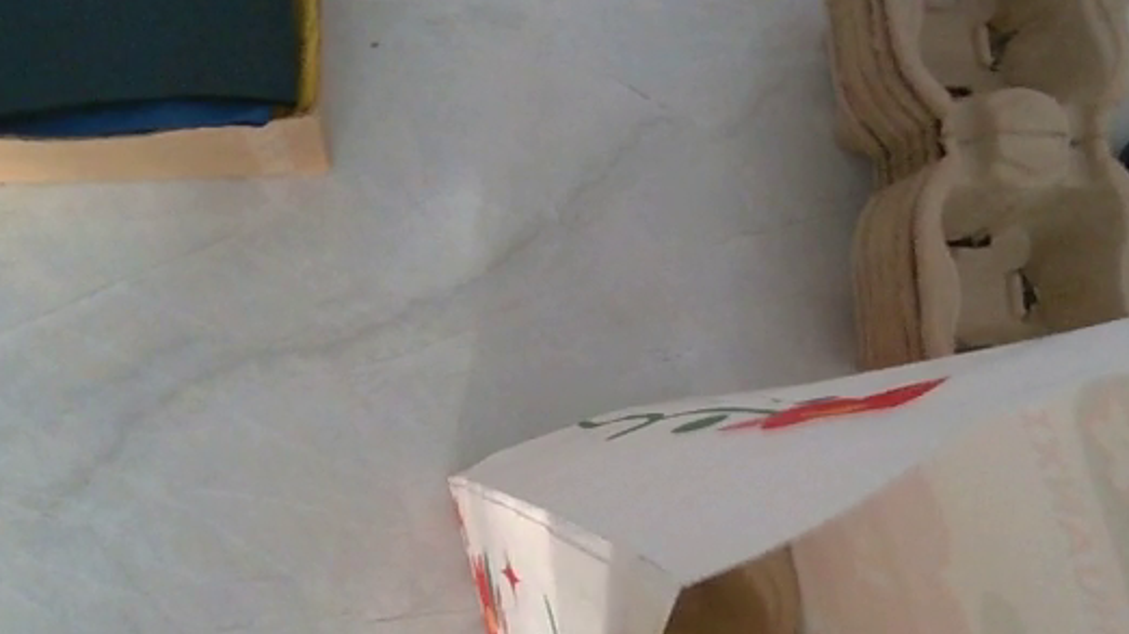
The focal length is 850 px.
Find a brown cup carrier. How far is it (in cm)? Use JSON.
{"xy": [980, 46], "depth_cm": 35.3}
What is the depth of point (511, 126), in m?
0.352
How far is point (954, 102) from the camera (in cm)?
31.1
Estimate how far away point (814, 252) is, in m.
0.380
